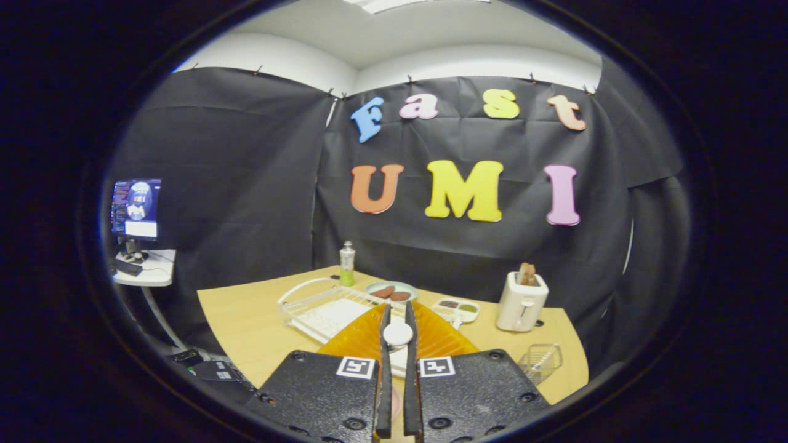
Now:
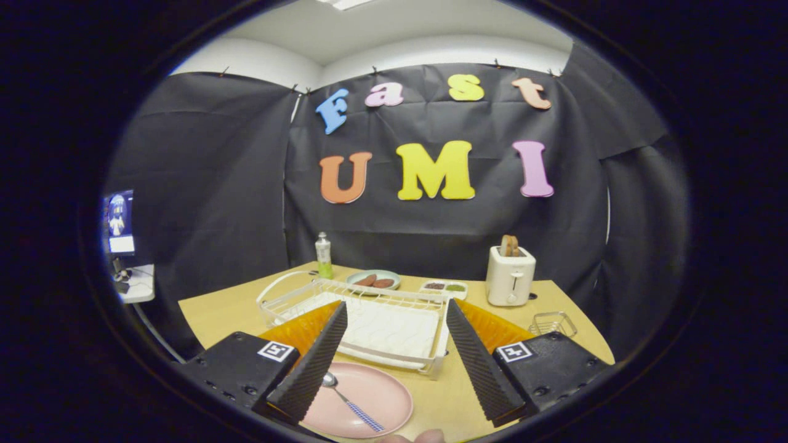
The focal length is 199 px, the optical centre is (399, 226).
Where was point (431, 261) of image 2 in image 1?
[450, 279]
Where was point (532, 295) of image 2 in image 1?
[539, 322]
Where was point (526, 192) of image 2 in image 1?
[552, 219]
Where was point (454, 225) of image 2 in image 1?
[477, 246]
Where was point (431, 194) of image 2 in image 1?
[457, 213]
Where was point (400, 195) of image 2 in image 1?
[427, 212]
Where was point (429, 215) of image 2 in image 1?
[454, 234]
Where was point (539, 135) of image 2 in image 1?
[572, 158]
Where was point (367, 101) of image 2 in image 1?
[401, 112]
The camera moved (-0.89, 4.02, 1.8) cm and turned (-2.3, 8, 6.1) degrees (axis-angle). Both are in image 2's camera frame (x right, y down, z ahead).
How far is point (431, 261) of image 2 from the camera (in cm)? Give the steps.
Match in image 1: (450, 279)
Lens distortion: too large to triangulate
Depth by eye ≈ 88.1 cm
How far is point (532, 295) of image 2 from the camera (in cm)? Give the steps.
Match in image 1: (539, 322)
Lens distortion: too large to triangulate
Depth by eye ≈ 51.8 cm
